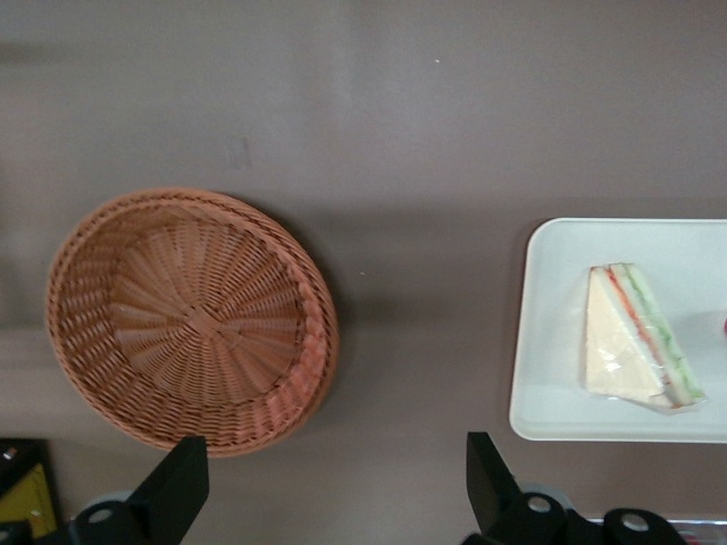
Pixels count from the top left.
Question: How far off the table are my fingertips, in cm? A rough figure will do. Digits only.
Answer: 31

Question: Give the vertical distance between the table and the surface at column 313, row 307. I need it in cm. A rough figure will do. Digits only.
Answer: 5

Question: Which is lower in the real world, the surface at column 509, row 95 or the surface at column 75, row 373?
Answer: surface at column 509, row 95

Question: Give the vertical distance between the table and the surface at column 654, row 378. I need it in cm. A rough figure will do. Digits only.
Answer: 7

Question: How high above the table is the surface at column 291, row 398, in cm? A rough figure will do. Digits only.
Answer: 4

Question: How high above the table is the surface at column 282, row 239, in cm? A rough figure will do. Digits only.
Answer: 6

